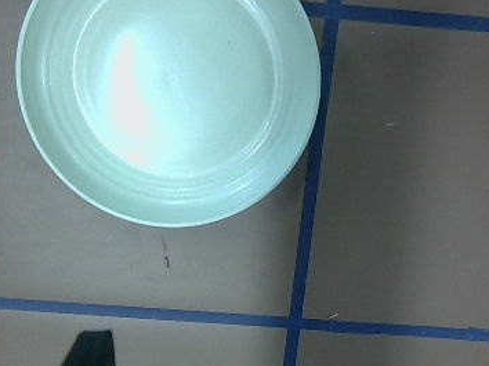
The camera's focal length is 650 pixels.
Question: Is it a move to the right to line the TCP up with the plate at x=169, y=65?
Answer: no

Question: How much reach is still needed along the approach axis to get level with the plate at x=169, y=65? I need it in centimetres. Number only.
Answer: 29.6

